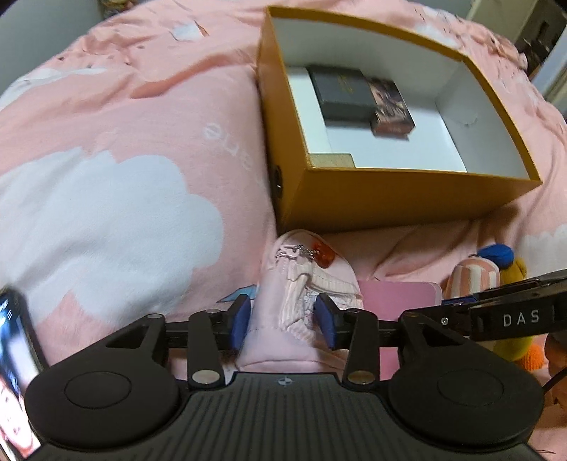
depth of the spot at pixel (128, 110) (centimeters) = 16.2
the spot at pixel (212, 352) camera depth (centimeters) = 7.1
the spot at pixel (326, 360) range from camera (centimeters) = 12.2
the spot at pixel (326, 360) to the spot at pixel (187, 129) dist (centimeters) = 16.2
range to the spot at pixel (225, 55) (centimeters) = 24.9
depth at the spot at pixel (102, 337) (centimeters) = 8.2
the spot at pixel (187, 129) depth from viewpoint (centimeters) = 15.7
